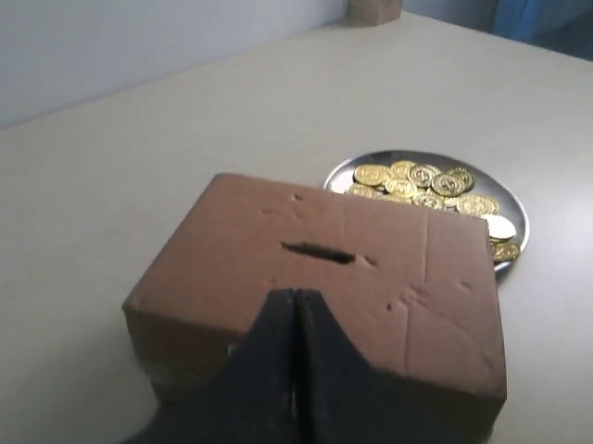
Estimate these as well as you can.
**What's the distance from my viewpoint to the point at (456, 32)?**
The depth is 86.7 centimetres.

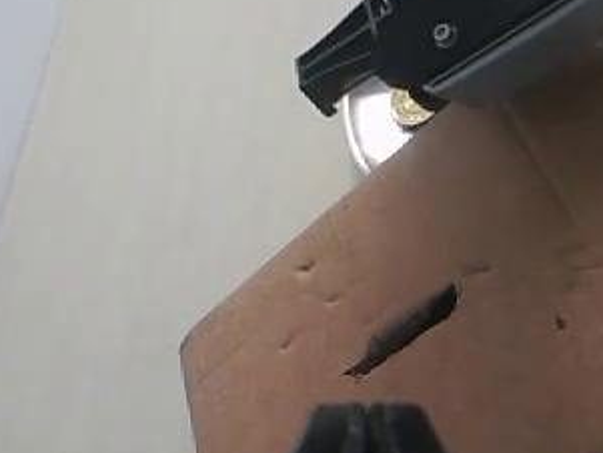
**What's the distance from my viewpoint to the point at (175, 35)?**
The depth is 68.6 centimetres.

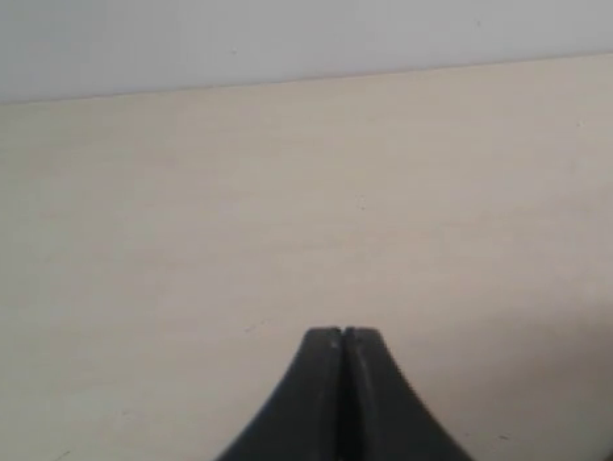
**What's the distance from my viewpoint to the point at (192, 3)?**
The depth is 61.7 centimetres.

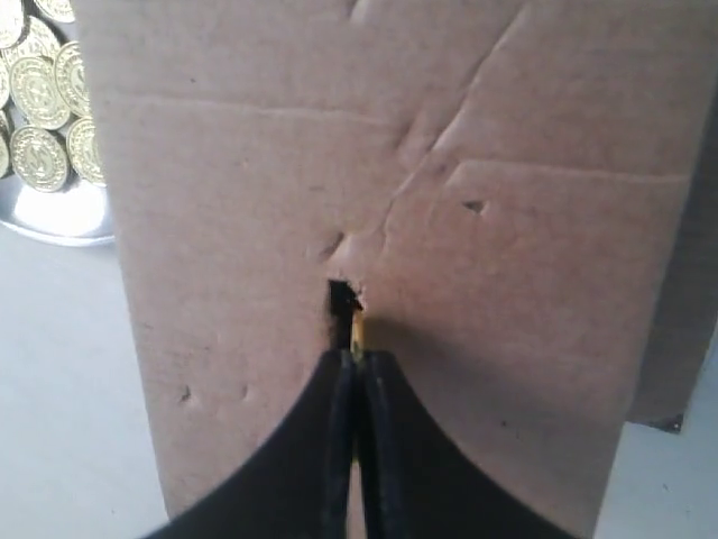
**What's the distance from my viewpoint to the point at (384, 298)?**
The depth is 13.2 centimetres.

